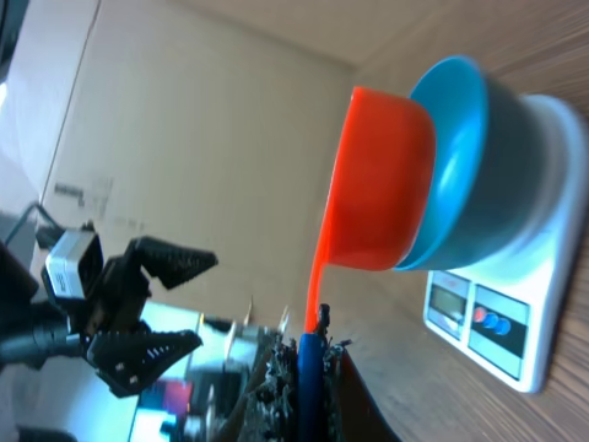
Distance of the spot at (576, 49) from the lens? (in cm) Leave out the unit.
30.8
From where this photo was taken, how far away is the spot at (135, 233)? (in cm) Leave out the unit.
103.3
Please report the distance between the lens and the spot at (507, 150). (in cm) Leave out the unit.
23.1
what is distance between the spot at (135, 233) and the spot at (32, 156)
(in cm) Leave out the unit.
28.4
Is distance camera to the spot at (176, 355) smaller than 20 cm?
Nope.
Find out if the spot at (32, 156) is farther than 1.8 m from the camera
Nope.
